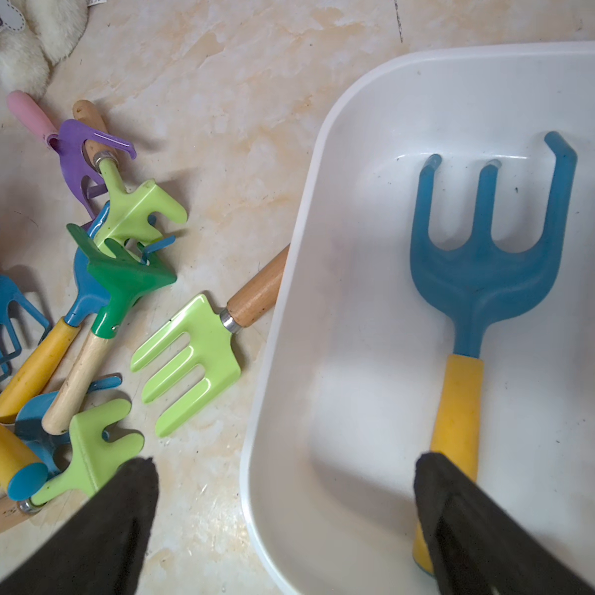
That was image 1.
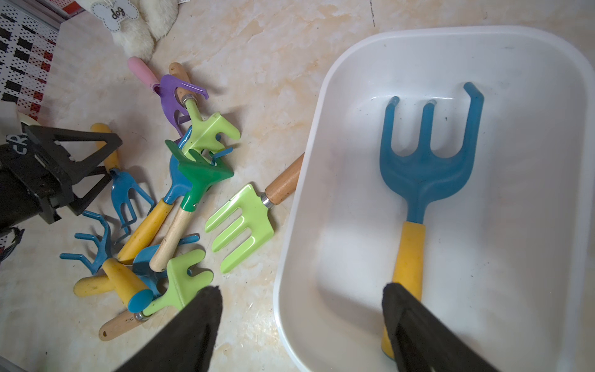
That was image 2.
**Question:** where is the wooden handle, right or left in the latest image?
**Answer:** left

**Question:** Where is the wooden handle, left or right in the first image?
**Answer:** left

